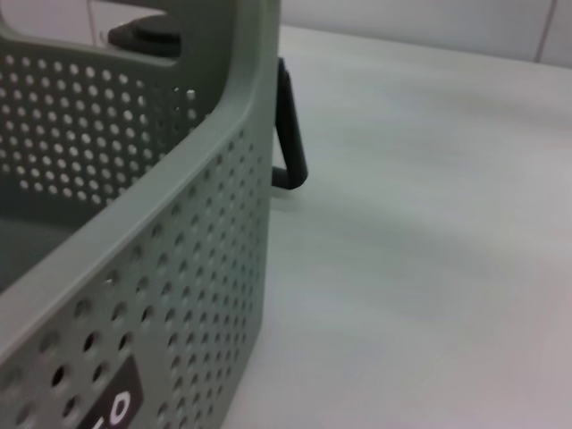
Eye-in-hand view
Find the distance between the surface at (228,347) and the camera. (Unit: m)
0.224 metres
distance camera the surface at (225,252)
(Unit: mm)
196 millimetres
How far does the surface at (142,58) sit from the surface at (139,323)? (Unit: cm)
17.9 centimetres
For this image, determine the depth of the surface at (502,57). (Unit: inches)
28.2 inches
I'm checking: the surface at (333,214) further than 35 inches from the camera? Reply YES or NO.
NO
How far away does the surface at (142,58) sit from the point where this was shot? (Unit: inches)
11.0 inches
